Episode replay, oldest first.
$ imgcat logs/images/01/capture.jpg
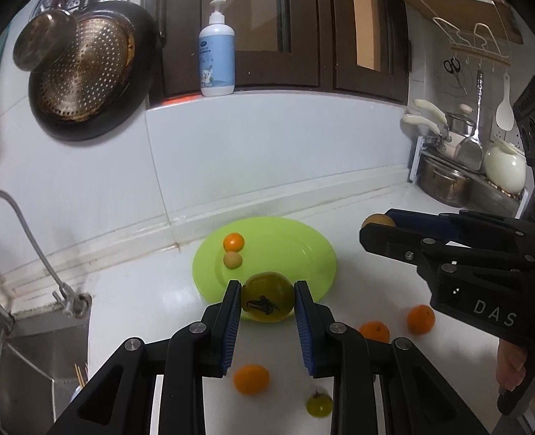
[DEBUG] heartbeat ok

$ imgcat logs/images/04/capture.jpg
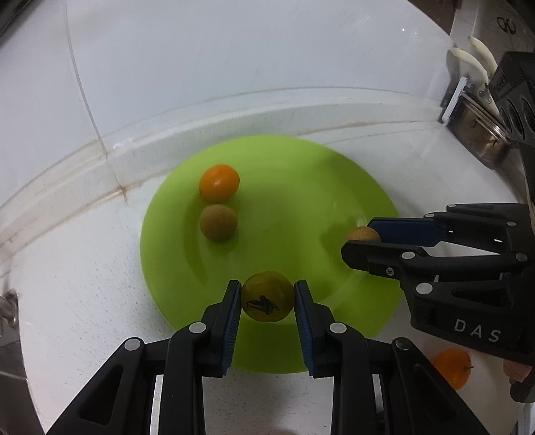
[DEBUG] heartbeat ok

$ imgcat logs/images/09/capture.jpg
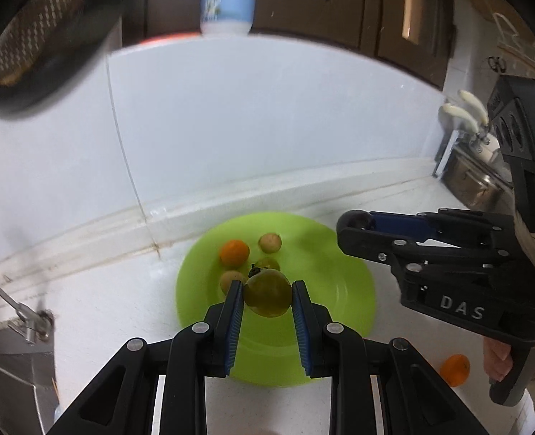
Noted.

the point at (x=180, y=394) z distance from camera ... 4 centimetres
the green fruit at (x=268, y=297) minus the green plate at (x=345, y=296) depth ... -12 centimetres
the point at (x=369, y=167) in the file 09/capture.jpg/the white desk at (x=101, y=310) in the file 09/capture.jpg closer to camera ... the white desk at (x=101, y=310) in the file 09/capture.jpg
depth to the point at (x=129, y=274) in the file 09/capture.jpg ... 24 centimetres
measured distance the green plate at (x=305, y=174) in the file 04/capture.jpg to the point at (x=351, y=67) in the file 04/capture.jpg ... 18 centimetres
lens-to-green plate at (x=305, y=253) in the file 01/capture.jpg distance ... 35 centimetres
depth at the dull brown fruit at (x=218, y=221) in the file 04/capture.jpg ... 16 centimetres
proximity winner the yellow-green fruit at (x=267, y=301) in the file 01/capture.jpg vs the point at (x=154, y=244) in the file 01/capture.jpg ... the yellow-green fruit at (x=267, y=301) in the file 01/capture.jpg
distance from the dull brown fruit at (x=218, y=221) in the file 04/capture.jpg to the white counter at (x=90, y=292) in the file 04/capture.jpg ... 13 centimetres
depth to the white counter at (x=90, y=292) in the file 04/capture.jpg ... 13 centimetres
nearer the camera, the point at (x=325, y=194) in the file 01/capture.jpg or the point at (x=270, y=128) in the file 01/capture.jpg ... the point at (x=270, y=128) in the file 01/capture.jpg
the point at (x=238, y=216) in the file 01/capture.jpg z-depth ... 42 centimetres
